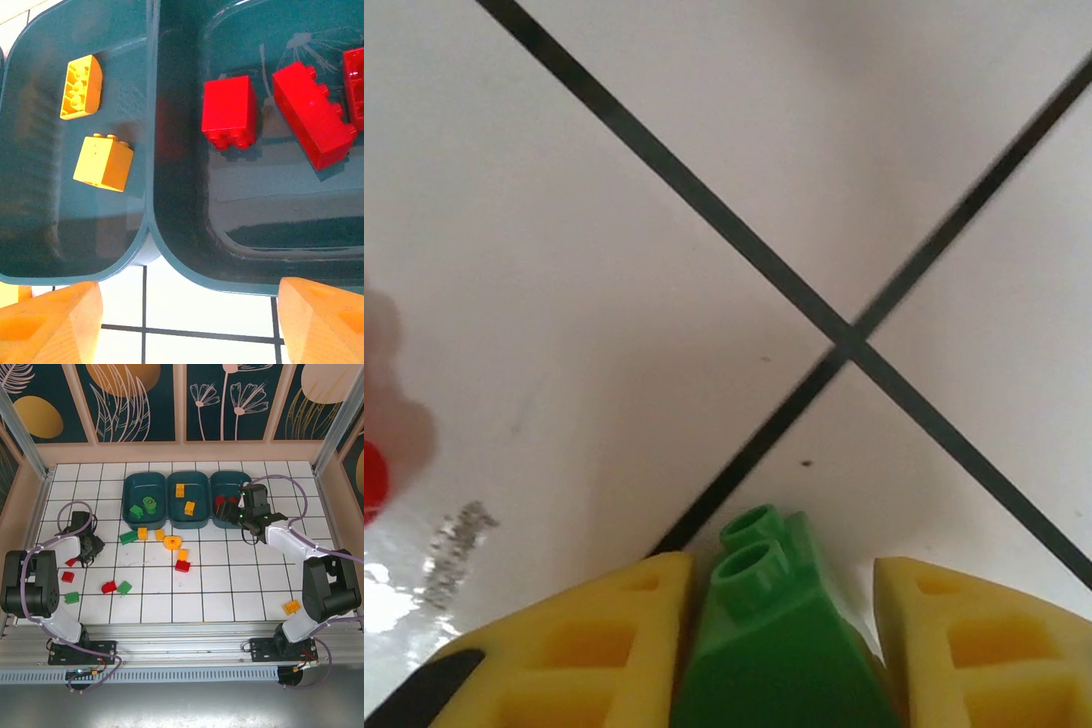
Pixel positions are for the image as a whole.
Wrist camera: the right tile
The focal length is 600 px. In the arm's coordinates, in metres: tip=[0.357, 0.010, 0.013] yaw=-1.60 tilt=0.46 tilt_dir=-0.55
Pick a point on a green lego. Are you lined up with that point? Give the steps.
Green lego: at (777, 637)
Going straight down, the gripper lands at: (767, 573)
Offset right in the image: about -0.007 m
Offset up in the image: about 0.007 m, ignoring height (the point only appears below the landing spot because of the viewpoint)
Image right, in the arm's axes = (cos(yaw), sin(yaw)) = (cos(-1.60), sin(-1.60)) = (-0.029, -1.000)
Image up, in the arm's axes = (-sin(yaw), cos(yaw)) = (1.000, -0.029)
Move = offset right * image right + offset up * image up = -0.007 * (-0.029, -1.000) + 0.007 * (1.000, -0.029) = (0.007, 0.007) m
Target = tip + move = (0.357, 0.010) + (0.007, 0.007) = (0.364, 0.017) m
Length of the move = sqrt(0.007^2 + 0.007^2) = 0.010 m
Lined up (within 0.02 m)? 0.010 < 0.02, so yes
